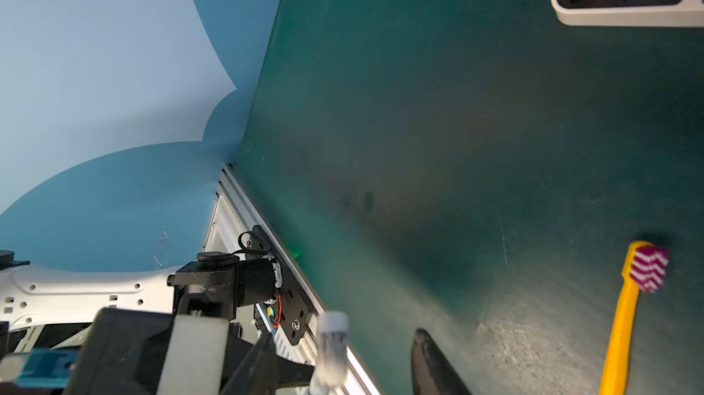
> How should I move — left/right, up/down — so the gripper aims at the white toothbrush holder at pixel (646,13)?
Right 7.4 inches, then up 3.7 inches.
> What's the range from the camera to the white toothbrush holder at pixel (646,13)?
About 7.1 inches.
